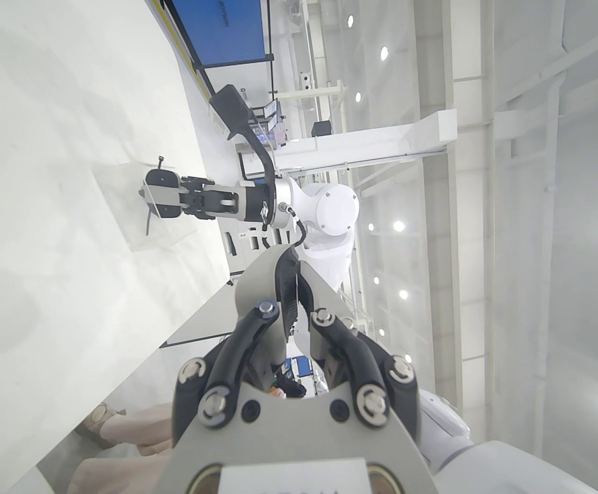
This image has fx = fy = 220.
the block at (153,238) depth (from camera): 29 cm
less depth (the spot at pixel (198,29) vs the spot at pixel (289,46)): the spot at pixel (198,29)
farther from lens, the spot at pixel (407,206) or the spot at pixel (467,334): the spot at pixel (407,206)
